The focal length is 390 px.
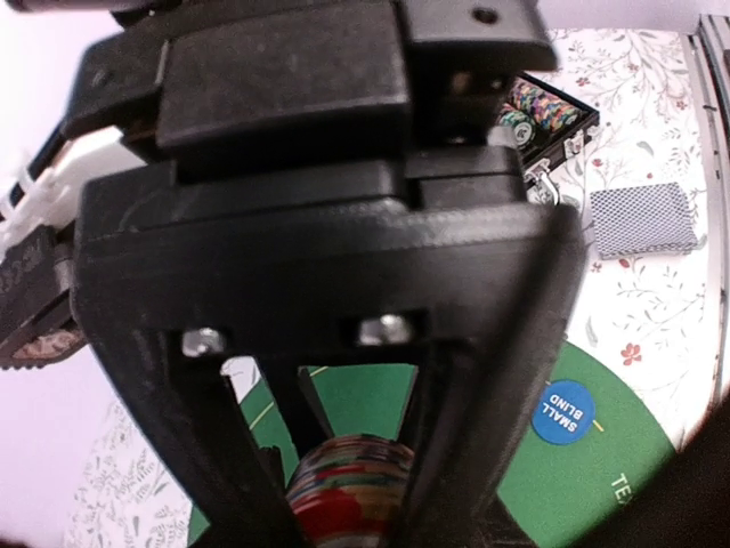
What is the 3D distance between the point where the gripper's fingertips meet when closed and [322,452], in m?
0.01

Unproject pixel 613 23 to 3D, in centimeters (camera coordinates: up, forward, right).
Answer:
(36.7, 41.7, 37.6)

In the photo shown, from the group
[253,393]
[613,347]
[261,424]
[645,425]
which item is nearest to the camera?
[645,425]

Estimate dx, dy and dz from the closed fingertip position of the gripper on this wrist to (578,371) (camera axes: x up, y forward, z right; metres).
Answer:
(-0.026, 0.161, 0.163)

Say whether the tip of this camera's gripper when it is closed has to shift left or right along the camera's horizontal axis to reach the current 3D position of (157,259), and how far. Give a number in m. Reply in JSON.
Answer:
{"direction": "left", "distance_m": 0.023}

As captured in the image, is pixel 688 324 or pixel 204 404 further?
pixel 688 324

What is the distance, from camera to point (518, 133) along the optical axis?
0.36 m

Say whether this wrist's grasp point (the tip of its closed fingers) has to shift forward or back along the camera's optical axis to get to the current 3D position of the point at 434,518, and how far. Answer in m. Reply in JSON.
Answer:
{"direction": "back", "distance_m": 0.042}

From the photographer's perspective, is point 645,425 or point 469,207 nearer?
point 469,207

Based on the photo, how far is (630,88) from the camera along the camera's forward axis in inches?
13.79

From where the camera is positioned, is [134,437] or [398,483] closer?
[398,483]

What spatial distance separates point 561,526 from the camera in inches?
8.05

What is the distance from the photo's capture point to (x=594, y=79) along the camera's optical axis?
38.3cm

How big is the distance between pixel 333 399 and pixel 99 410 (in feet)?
1.52

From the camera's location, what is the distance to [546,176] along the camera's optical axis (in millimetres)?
333

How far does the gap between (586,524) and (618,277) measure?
0.635 ft

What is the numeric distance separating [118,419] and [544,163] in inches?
26.68

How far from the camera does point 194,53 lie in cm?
3.6

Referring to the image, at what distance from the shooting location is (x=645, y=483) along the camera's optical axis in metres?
0.19

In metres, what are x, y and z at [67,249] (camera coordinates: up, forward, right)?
(0.005, 0.079, -0.074)

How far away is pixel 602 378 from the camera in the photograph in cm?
24.3

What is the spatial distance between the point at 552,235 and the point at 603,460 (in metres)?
0.27

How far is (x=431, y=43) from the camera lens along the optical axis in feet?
0.11

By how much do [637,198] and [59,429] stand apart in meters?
0.82

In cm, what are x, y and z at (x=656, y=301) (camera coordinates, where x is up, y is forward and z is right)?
(-2.6, 24.7, 23.3)

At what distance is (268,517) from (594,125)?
416 mm

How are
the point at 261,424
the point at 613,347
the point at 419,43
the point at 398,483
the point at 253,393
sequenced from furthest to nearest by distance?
1. the point at 253,393
2. the point at 261,424
3. the point at 613,347
4. the point at 398,483
5. the point at 419,43
